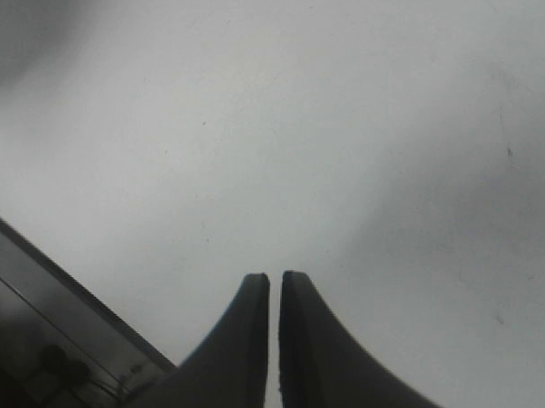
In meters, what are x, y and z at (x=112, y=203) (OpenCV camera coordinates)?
(-0.089, 0.000, 0.253)

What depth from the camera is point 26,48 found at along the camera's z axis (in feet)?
0.807

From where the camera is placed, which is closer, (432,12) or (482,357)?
(432,12)

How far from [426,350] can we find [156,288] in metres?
0.149

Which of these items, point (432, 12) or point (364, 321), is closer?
point (432, 12)

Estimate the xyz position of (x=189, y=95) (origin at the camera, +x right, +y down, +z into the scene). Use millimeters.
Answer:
(-44, -57, 236)

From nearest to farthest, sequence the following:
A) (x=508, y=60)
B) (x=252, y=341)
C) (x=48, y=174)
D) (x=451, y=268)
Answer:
(x=252, y=341) < (x=508, y=60) < (x=451, y=268) < (x=48, y=174)

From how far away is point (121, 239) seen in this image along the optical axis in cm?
25.6

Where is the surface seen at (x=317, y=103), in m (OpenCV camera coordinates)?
(0.023, -0.051, 0.227)

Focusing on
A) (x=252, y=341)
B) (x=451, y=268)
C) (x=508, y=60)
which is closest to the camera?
(x=252, y=341)

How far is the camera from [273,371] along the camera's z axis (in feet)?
0.840

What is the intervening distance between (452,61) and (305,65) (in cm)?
6.9

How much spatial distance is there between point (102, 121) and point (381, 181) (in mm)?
153

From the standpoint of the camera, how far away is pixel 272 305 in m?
0.249

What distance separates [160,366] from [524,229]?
20.7 cm

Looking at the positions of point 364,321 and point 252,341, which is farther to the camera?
point 364,321

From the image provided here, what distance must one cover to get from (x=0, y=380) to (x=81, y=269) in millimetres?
87

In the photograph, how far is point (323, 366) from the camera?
0.076m

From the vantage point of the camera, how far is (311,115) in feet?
0.748

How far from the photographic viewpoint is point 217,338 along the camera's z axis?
85 millimetres

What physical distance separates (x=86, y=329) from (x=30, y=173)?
0.310 ft

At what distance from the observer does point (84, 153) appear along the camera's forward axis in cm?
25.1

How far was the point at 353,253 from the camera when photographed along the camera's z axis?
23.6 cm
